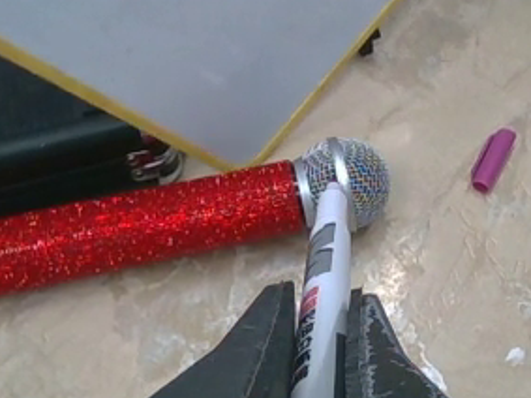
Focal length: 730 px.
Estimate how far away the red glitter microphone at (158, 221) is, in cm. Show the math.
Physical span ≈ 3.8 cm
Edges: (152, 188), (166, 260)
Span in pixels = sqrt((166 - 152)^2 + (260 - 188)^2) = 73 px
Distance from the camera = focal length * physical span / span in pixels = 730 * 3.8 / 73 = 38.0 cm
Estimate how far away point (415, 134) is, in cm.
44.0
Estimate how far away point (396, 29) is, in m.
0.485
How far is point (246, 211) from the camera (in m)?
0.367
